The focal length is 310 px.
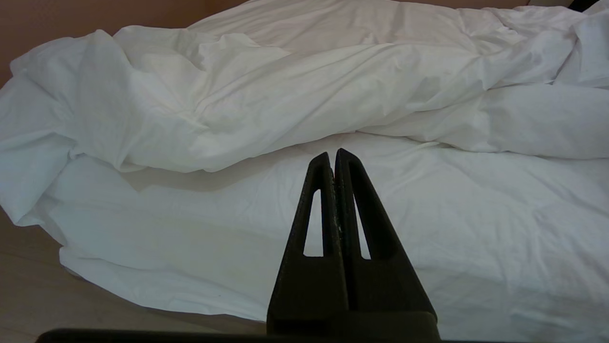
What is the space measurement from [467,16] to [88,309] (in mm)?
1886

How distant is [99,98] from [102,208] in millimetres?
219

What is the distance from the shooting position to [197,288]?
0.616 meters

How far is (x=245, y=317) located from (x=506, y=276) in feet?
1.466

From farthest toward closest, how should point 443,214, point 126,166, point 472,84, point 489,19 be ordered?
point 489,19 > point 472,84 > point 443,214 > point 126,166

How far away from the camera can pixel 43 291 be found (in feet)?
3.139

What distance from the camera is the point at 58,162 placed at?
1.821 ft

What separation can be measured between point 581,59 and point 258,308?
2.743ft

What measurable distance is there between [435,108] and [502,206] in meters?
0.208

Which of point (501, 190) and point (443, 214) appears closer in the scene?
point (443, 214)

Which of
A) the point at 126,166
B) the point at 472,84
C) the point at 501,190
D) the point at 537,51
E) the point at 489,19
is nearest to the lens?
the point at 126,166

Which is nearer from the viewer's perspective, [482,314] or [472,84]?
[482,314]

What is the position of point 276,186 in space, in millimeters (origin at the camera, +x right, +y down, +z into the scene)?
(-45, 25, 516)

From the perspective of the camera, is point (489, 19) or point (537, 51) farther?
point (489, 19)

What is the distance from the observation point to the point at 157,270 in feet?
2.034

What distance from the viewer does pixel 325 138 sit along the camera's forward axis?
61.3cm

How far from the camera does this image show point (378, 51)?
57.5 cm

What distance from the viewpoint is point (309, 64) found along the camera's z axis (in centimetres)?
51.5

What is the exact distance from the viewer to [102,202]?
56.0cm

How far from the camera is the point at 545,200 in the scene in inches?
20.47

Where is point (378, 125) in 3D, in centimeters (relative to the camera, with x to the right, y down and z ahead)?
(14.3, -8.9, 60.7)

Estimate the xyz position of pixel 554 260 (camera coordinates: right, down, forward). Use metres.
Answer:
(0.357, 0.127, 0.442)

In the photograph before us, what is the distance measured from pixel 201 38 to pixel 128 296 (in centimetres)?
52.7
